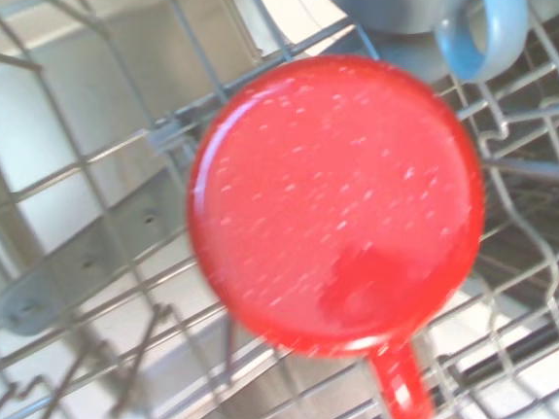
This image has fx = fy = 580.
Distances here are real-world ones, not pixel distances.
Now find how far the spot at pixel (x=494, y=33) is from the spot at pixel (x=304, y=134). Answer: 7.1 cm
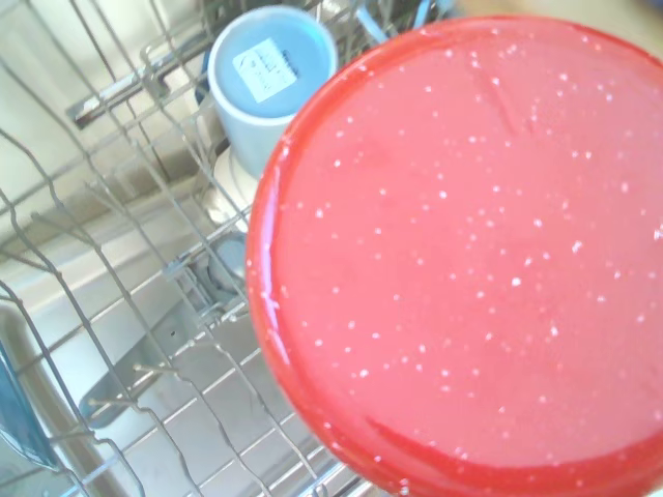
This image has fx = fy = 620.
Now find how far the spot at pixel (x=195, y=249) is from the spot at pixel (x=210, y=280). Answer: 2.5 cm
